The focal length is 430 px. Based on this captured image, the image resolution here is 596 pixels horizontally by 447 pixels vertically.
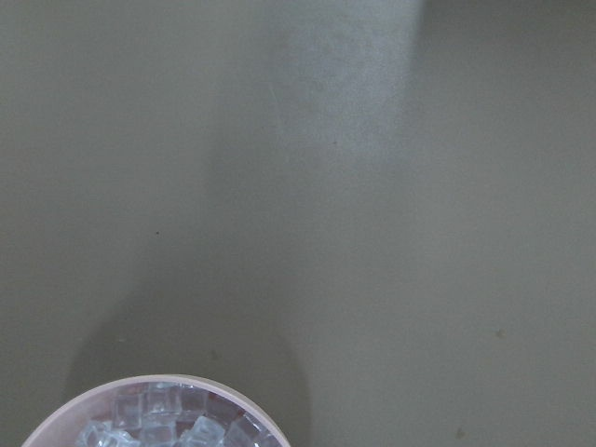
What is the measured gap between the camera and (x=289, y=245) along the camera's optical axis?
1.214 feet

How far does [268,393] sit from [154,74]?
0.296 m

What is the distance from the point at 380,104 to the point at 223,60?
0.484 ft

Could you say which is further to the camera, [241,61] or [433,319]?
[241,61]

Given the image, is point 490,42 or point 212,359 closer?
point 212,359

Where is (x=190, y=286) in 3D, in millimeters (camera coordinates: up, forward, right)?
(-55, 367, -92)

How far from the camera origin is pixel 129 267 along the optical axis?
1.210 feet

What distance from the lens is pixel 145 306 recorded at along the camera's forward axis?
365mm

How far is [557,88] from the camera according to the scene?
15.14 inches

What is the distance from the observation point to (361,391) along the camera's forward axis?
1.167ft

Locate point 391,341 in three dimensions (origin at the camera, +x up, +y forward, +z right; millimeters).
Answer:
(-100, 360, 77)

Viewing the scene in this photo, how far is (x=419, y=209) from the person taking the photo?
373 millimetres

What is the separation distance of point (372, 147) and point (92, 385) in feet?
1.023

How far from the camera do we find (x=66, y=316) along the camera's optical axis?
0.364 m

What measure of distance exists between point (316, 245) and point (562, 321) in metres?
0.217

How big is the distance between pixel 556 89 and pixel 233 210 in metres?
0.308

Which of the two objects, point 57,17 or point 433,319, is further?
point 57,17

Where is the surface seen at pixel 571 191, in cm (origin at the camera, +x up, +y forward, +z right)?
(2.7, 37.4, 23.7)

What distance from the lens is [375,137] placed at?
1.248 feet

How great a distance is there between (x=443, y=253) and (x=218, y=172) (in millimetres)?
207

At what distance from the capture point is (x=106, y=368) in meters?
0.359
